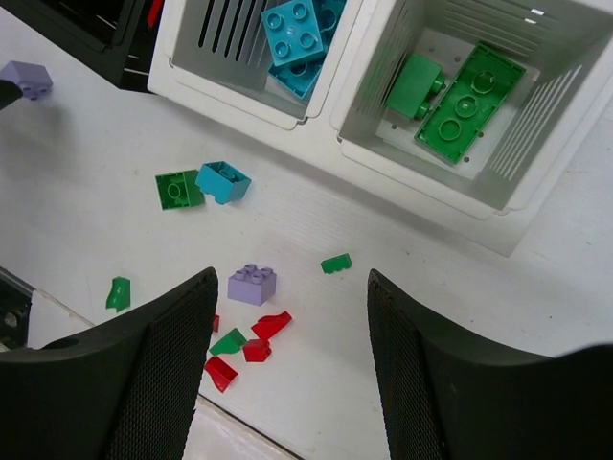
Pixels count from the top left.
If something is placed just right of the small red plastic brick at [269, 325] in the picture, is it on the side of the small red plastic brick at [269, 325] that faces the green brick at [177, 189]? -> No.
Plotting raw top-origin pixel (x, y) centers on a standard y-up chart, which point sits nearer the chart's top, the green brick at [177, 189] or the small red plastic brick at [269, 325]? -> The small red plastic brick.
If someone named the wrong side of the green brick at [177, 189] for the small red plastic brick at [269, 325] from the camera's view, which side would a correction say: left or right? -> Right.
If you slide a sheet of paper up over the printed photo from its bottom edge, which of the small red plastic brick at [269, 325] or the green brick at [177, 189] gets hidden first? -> The small red plastic brick.
